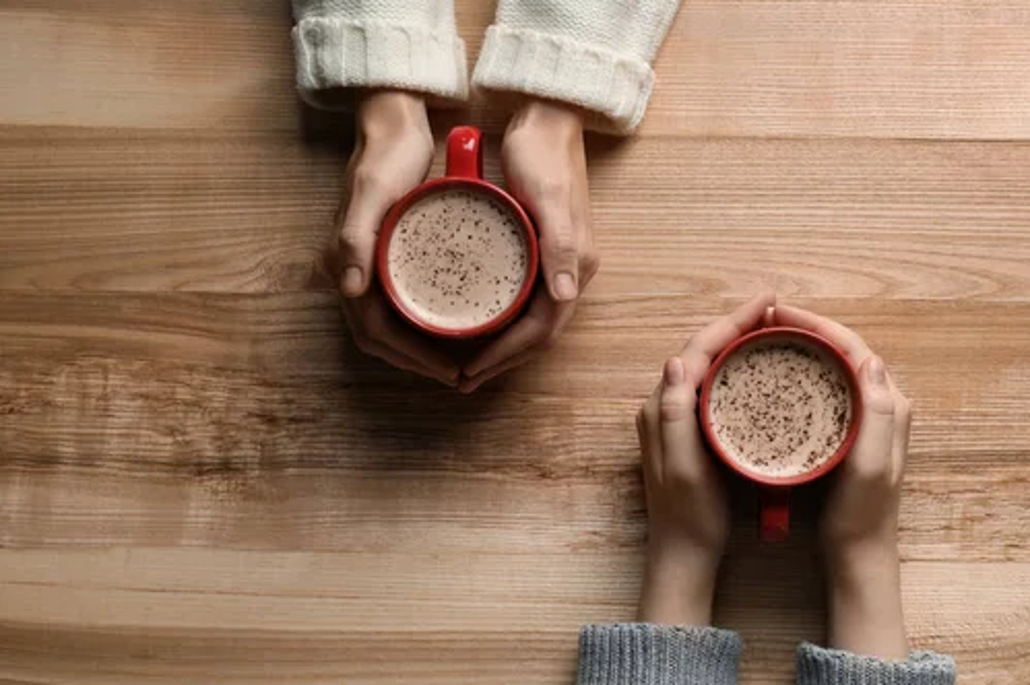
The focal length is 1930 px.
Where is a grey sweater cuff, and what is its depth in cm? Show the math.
Location: (657, 661)
Edge pixels: (581, 659), (737, 663)
Size in the image = sqrt((737 - 581)**2 + (663 - 659)**2) = 156 px
Real size ~ 8.8 cm
Depth = focal length * real size / size in the image = 1930 * 8.8 / 156 = 108.9 cm
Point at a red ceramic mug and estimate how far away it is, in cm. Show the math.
Location: (781, 483)
Edge pixels: (770, 539), (793, 329)
Size in the image = sqrt((793 - 770)**2 + (539 - 329)**2) = 211 px
Real size ~ 11.2 cm
Depth = focal length * real size / size in the image = 1930 * 11.2 / 211 = 102.4 cm
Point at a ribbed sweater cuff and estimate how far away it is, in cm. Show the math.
Location: (566, 75)
Edge pixels: (481, 50), (649, 98)
Size in the image = sqrt((649 - 481)**2 + (98 - 50)**2) = 175 px
Real size ~ 9.9 cm
Depth = focal length * real size / size in the image = 1930 * 9.9 / 175 = 109.2 cm
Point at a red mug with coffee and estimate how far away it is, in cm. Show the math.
Location: (781, 413)
Edge pixels: (773, 539), (785, 329)
Size in the image = sqrt((785 - 773)**2 + (539 - 329)**2) = 210 px
Real size ~ 11.4 cm
Depth = focal length * real size / size in the image = 1930 * 11.4 / 210 = 104.8 cm
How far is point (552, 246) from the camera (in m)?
1.044
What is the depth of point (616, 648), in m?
1.089
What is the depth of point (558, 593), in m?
1.124
